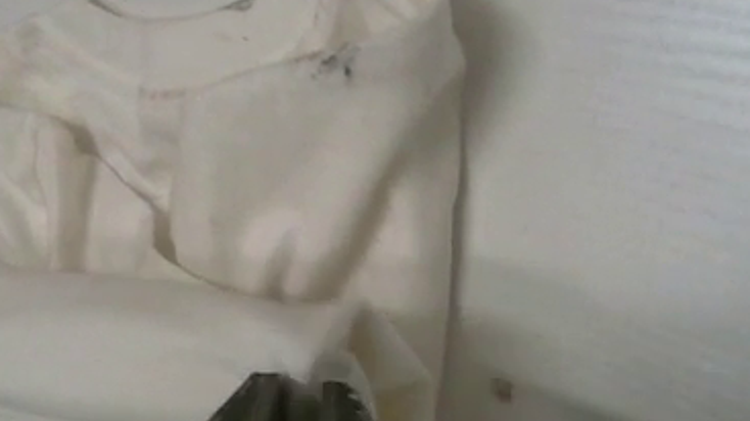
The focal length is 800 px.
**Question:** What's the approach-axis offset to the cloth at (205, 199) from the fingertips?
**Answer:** 3.2 in

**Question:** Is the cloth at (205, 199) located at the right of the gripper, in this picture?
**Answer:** no

